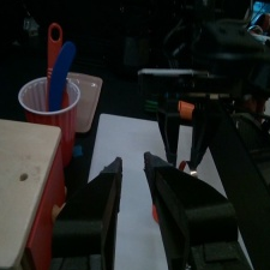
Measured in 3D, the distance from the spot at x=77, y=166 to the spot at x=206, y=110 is 246 millimeters.
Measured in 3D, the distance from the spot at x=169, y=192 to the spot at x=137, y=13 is 598 millimeters.
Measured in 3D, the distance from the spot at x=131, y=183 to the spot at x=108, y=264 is 263 millimeters.
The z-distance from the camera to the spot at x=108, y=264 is 98 millimeters.
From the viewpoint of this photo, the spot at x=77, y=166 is 363 millimeters away.
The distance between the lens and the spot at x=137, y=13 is 601 millimeters.
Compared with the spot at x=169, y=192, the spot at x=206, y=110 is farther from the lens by 169 millimeters.
